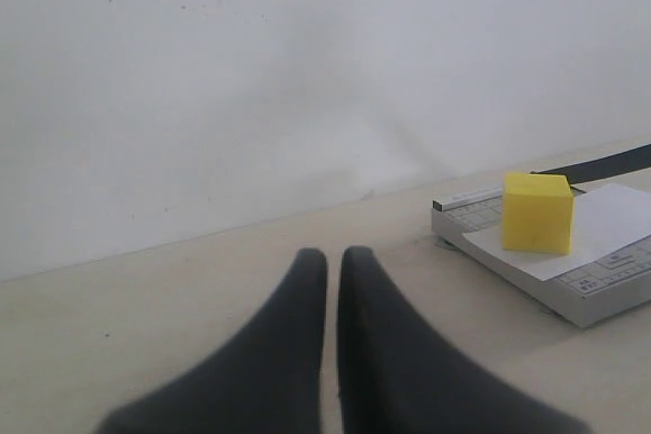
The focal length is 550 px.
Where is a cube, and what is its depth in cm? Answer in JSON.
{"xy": [538, 208], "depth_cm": 53.2}
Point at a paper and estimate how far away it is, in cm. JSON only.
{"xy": [615, 216], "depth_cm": 60.8}
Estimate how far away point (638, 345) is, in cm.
44.6
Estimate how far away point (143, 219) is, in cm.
66.8
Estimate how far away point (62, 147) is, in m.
0.616
